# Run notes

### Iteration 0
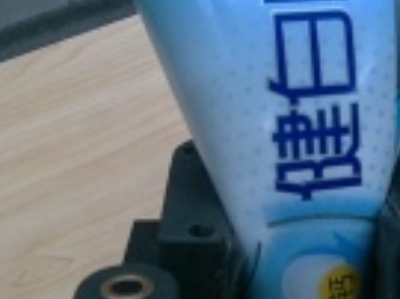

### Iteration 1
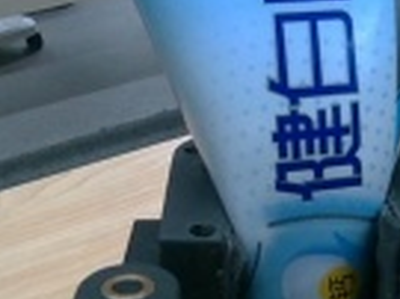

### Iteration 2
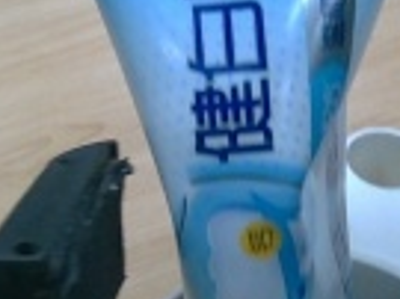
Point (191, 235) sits 0.079m from the camera.
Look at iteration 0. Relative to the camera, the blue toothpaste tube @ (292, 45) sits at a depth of 0.078m.
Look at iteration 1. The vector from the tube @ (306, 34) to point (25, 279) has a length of 0.388m.
